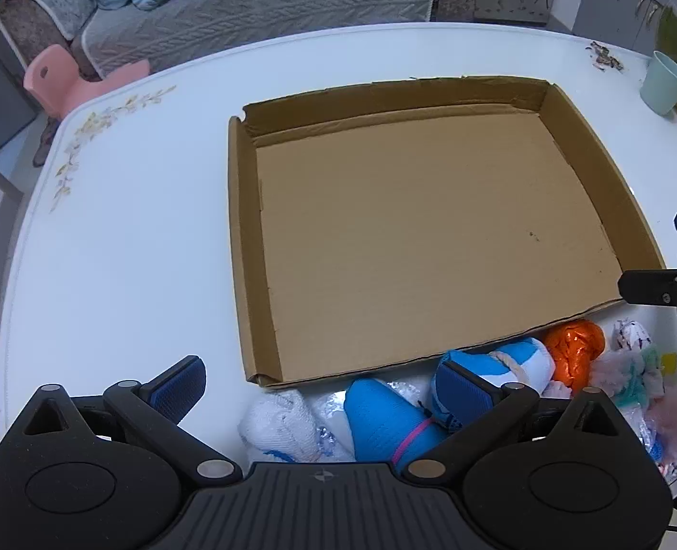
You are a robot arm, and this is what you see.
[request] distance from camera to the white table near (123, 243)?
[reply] I'd estimate 284 mm.
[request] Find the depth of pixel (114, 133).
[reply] Looks like 344 mm.
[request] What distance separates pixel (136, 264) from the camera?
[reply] Looks like 275 mm.
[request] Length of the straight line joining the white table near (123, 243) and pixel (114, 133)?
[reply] Looks like 172 mm.
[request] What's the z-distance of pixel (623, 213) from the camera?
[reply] 227 mm or so.
